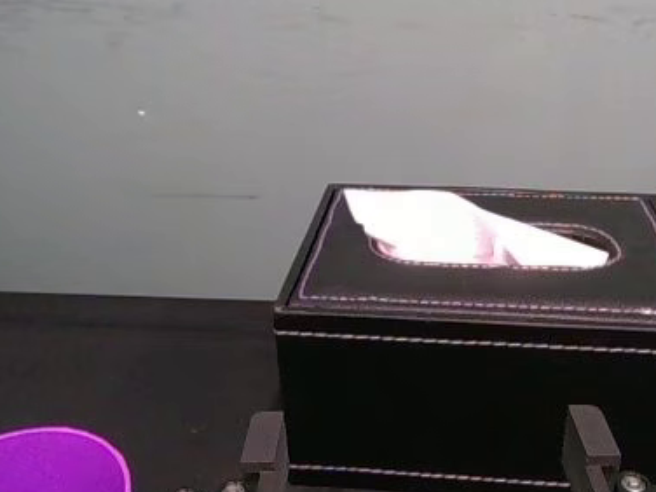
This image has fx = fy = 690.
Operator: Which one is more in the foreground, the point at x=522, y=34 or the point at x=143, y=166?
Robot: Between the point at x=522, y=34 and the point at x=143, y=166, the one more in the foreground is the point at x=522, y=34.
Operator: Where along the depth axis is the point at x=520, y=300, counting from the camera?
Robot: From where the picture was taken, the point at x=520, y=300 is about 27.0 cm away.
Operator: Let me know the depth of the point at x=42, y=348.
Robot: The z-distance from the camera to the point at x=42, y=348 is 42.2 cm.
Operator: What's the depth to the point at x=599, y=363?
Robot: Seen from the camera, the point at x=599, y=363 lies at a depth of 25.8 cm.
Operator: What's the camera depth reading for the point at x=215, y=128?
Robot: From the viewpoint of this photo, the point at x=215, y=128 is 68.2 cm away.
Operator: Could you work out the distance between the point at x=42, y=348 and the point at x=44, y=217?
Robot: A straight line from the point at x=42, y=348 to the point at x=44, y=217 would be 38.2 cm long.
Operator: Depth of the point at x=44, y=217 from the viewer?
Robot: The point at x=44, y=217 is at a depth of 76.7 cm.
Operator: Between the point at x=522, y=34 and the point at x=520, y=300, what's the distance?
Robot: The vector from the point at x=522, y=34 to the point at x=520, y=300 has a length of 39.1 cm.
